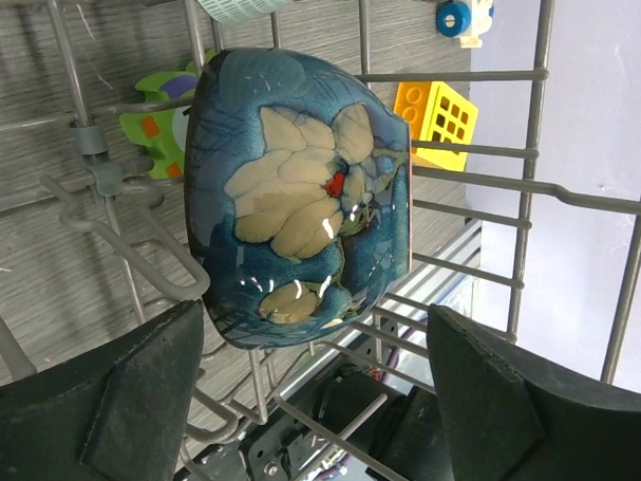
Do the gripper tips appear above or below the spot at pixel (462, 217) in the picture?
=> Below
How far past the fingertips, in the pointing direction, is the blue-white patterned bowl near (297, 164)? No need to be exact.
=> 0.03 m
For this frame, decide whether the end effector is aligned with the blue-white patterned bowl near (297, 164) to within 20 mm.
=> Nope
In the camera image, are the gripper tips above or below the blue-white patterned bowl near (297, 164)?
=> Below
